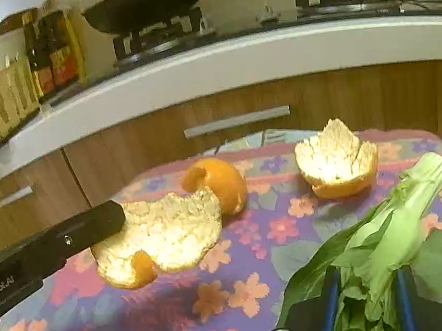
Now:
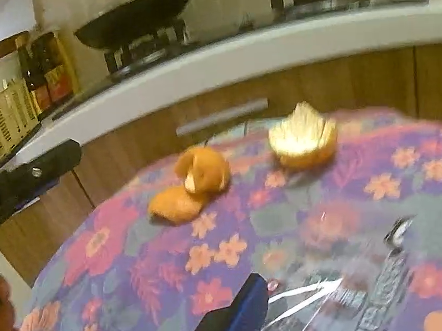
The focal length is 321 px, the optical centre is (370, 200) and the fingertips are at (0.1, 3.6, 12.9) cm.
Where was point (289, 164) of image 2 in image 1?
[322, 193]
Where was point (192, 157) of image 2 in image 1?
[204, 172]
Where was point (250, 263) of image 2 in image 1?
[273, 315]
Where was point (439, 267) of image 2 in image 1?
out of view
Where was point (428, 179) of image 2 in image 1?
out of view
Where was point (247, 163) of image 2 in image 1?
[266, 181]
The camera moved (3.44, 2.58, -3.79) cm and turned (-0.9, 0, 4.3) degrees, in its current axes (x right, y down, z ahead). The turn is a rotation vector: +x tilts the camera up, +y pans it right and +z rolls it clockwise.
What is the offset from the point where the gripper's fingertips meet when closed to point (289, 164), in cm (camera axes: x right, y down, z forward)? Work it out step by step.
Same point in image 1: (322, 193)
Lens distortion: small
Corrected for the turn = (322, 193) rotated by (0.9, 0, -4.3) degrees = (321, 192)
Parallax in x = 321 − 289 = 32 px
Pixels from centre = 321 − 370 = -49 px
Depth = (focal length × move right − pixels from centre × move ahead) ÷ parallax = (321 × 3.44 − (-49) × (-3.79)) ÷ 32 = (1104.24 − 185.71) ÷ 32 = 918.53 ÷ 32 = 28.7 cm
Right of the camera ≈ -7.4 cm
Down from the camera ≈ -3.3 cm
Offset = (right, down, depth) − fingertips = (-7.4, -3.3, 28.7) − (0.1, 3.6, 12.9) = (-7.5, -6.9, 15.8) cm
If I closed now, would that point be between the fingertips? no
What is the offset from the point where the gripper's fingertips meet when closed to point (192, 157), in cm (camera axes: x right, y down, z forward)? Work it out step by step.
Same point in image 1: (204, 172)
Lens distortion: too large to triangulate
Depth ≈ 27.8 cm
Right of the camera ≈ -17.5 cm
Down from the camera ≈ -4.2 cm
Offset = (right, down, depth) − fingertips = (-17.5, -4.2, 27.8) − (0.1, 3.6, 12.9) = (-17.6, -7.8, 14.9) cm
If I closed now, would that point be between the fingertips? no
